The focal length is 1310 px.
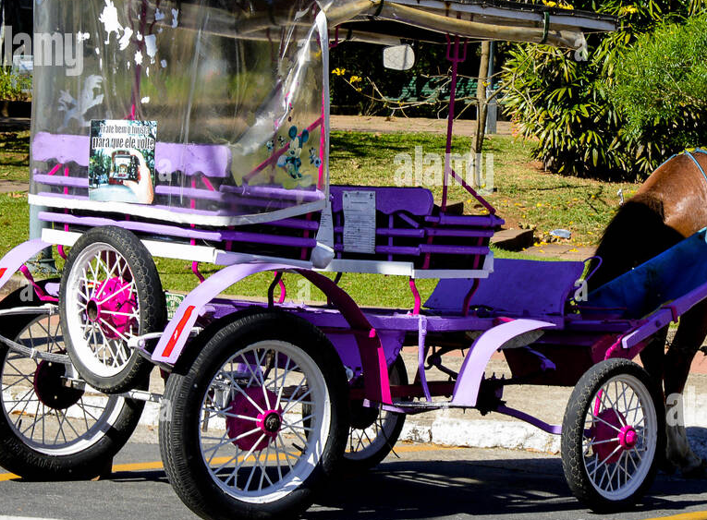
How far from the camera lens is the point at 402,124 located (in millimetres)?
24406

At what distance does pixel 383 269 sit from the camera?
6.23 meters

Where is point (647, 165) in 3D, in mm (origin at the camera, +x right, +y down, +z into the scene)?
(4258, -1364, 18794)

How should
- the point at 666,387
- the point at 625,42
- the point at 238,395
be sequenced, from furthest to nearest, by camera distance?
the point at 625,42, the point at 666,387, the point at 238,395

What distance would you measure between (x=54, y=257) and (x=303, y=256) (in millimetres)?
1980

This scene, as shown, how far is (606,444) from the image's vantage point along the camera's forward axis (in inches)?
257

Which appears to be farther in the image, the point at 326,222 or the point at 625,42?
the point at 625,42

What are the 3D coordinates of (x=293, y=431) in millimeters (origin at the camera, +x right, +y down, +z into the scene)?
(-274, 791, 6123)

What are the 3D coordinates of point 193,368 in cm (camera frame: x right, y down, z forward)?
(-66, 45, 556)

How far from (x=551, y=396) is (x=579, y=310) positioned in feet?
7.04

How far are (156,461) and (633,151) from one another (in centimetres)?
1292

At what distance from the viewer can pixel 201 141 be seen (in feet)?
19.5

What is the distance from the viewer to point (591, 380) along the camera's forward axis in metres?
6.30

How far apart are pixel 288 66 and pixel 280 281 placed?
145cm

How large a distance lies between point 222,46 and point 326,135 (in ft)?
2.02

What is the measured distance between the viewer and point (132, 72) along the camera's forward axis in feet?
20.5

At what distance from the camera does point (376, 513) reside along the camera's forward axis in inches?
252

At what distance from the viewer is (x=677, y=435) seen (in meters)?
7.44

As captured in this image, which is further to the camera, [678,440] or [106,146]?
[678,440]

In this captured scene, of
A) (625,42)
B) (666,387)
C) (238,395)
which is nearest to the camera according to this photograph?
(238,395)

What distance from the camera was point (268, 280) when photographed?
44.6ft

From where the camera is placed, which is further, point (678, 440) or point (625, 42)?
point (625, 42)

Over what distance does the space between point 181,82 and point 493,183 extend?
12.8 m
